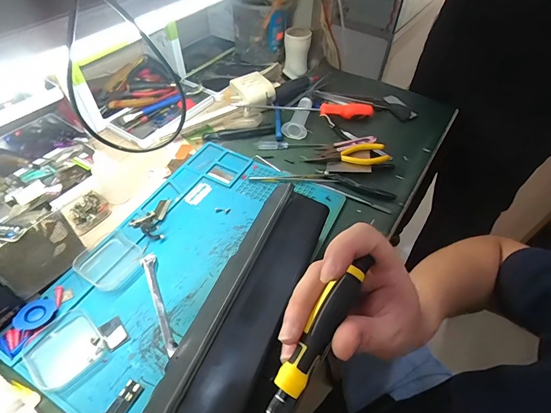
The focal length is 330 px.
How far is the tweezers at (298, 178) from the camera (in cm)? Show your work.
Opposite edges: (248, 178), (334, 178)
Real size across the line of sight: about 13.1 cm
Apparent size = 334 - 248 = 86 px
Depth = focal length * real size / apparent size = 330 * 13.1 / 86 = 50.3 cm
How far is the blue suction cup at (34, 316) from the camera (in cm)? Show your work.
Opposite edges: (13, 326), (56, 304)
Real size across the line of sight: about 5.1 cm
Apparent size = sqrt((56 - 13)^2 + (326 - 304)^2) = 48 px
Depth = focal length * real size / apparent size = 330 * 5.1 / 48 = 35.1 cm
